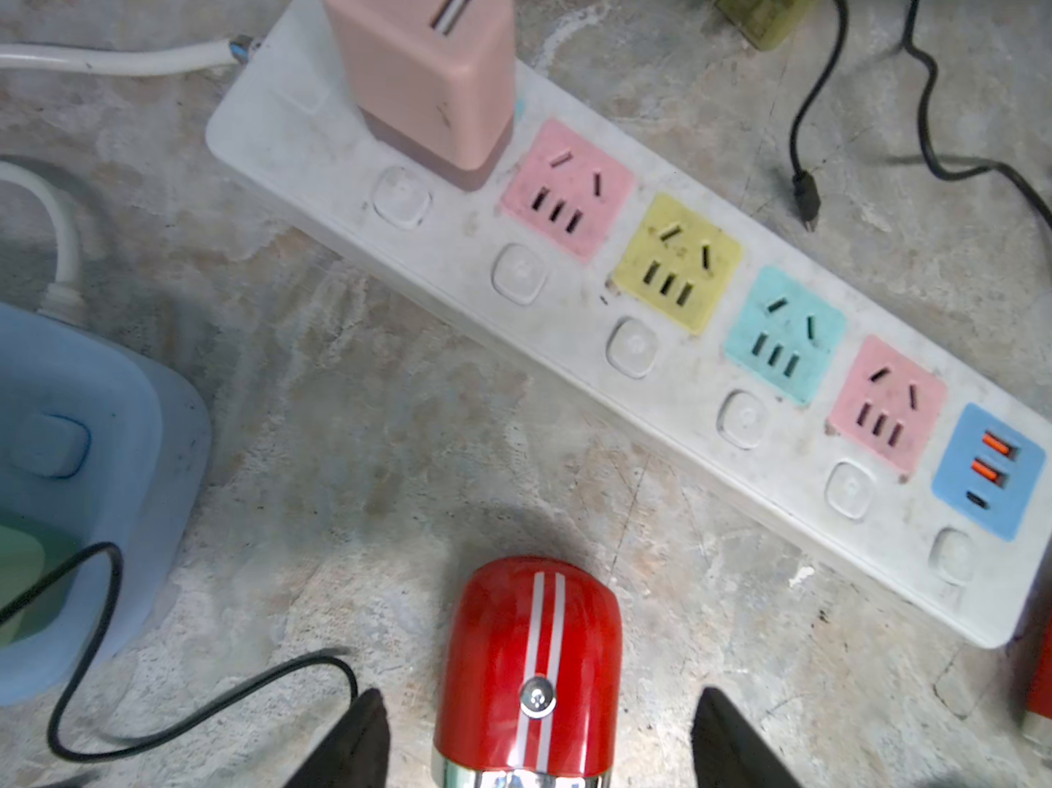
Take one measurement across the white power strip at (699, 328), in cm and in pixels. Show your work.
True span ≈ 29.8 cm
Edge pixels: (261, 49), (1045, 549)
Apparent span = √((1045 − 261)² + (549 − 49)²) = 930 px
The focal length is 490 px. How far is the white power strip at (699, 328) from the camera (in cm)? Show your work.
Depth = focal length × true span ÷ apparent span = 490 × 29.8 ÷ 930 = 15.7 cm
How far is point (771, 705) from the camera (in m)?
0.182
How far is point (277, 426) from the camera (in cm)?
17.0
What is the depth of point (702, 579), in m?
0.182
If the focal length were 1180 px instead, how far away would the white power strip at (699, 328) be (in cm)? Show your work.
Depth = focal length × true span ÷ apparent span = 1180 × 29.8 ÷ 930 = 37.8 cm
